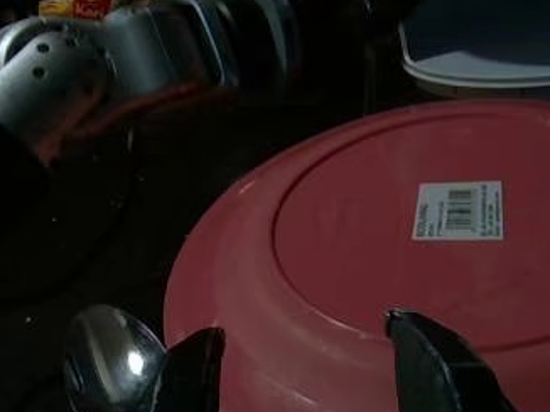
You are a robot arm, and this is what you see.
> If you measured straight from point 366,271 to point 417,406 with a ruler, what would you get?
5.4 inches
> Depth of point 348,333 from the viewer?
Somewhere near 8.1 inches.
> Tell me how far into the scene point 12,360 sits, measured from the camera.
Depth: 12.0 inches.
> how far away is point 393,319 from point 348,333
Around 3.9 inches, point to point.
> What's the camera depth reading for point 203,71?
I'd say 12.8 inches.
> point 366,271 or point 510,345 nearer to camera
That would be point 510,345.
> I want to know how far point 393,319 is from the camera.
4.3 inches or so.
